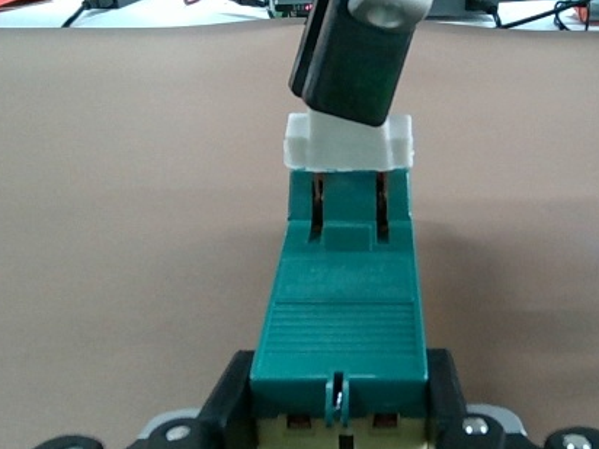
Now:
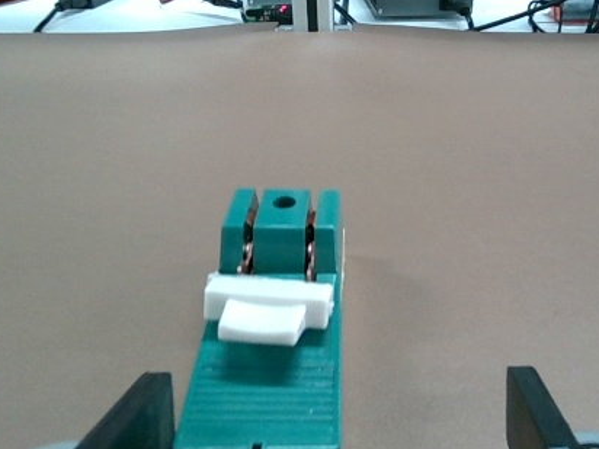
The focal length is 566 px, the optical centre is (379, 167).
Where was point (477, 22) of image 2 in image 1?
[504, 20]
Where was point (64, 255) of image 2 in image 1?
[111, 217]
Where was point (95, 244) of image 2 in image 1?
[142, 208]
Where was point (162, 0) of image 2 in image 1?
[187, 1]
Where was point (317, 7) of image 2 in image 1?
hidden
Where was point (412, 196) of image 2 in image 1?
[462, 169]
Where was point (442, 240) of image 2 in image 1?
[499, 207]
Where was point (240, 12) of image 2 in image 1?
[266, 10]
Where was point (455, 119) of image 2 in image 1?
[495, 103]
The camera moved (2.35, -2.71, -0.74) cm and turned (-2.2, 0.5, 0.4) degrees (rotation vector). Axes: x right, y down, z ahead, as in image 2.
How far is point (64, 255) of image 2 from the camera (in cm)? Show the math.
In image 1: (111, 217)
Lens distortion: small
Corrected for the turn = (111, 217) rotated by (2.2, -0.5, -0.4) degrees = (106, 197)
Disparity in y = 197 - 255 = -58 px
Pixels from centre = 197 - 167 = 30 px
Depth = (focal length × move down - pixels from centre × move ahead) / disparity = (566 × (-2.71) - 30 × (-0.74)) / (-58) = (-1533.86 - (-22.2)) / (-58) = -1511.66 / (-58) = 26.1 cm
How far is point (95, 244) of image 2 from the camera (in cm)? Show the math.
In image 1: (142, 208)
Lens distortion: small
Corrected for the turn = (142, 208) rotated by (2.2, -0.5, -0.4) degrees = (137, 188)
Disparity in y = 188 - 244 = -56 px
Pixels from centre = 188 - 167 = 21 px
Depth = (focal length × move down - pixels from centre × move ahead) / disparity = (566 × (-2.71) - 21 × (-0.74)) / (-56) = (-1533.86 - (-15.54)) / (-56) = -1518.32 / (-56) = 27.1 cm
